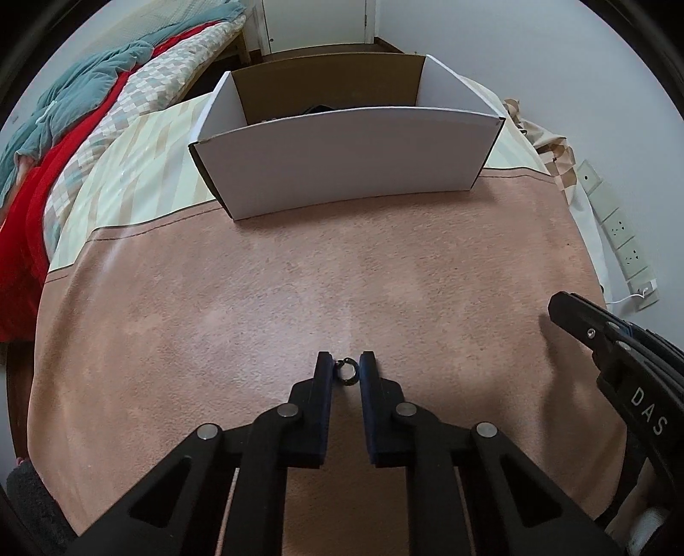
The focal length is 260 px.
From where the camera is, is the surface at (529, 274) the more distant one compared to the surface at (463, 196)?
Nope.
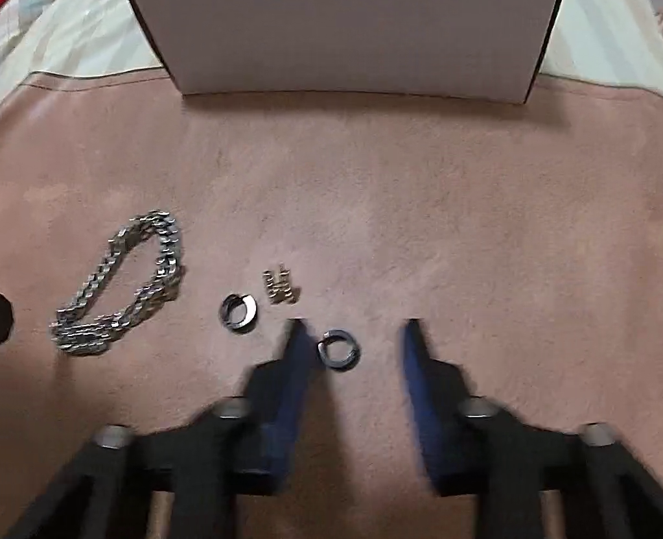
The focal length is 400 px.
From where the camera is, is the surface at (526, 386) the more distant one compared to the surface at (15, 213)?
Nope.
